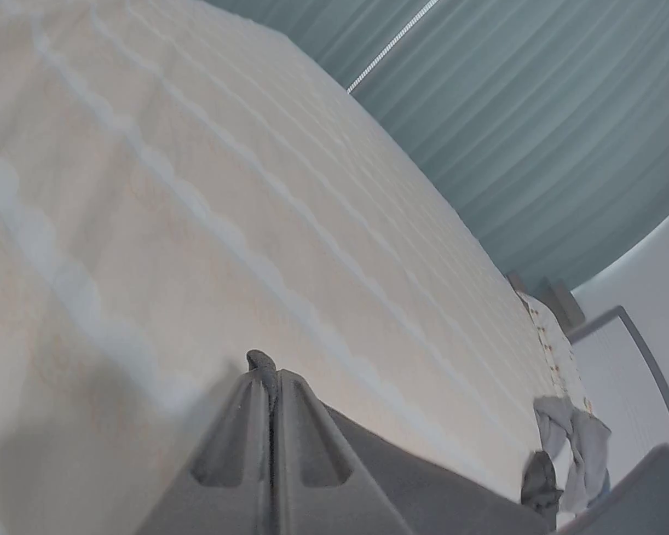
How far away from the viewer does the spot at pixel (404, 72) sit?
1: 53.6 centimetres 2: 107.6 centimetres 3: 26.7 centimetres 4: 13.3 centimetres
Answer: 2
Is the camera more than 30 centimetres away from the spot at pixel (191, 164)?
1: No 2: Yes
Answer: 1
From the spot at pixel (404, 72), how far is the spot at pixel (191, 164)?
1: 287.7 centimetres 2: 192.0 centimetres 3: 128.1 centimetres
Answer: 3
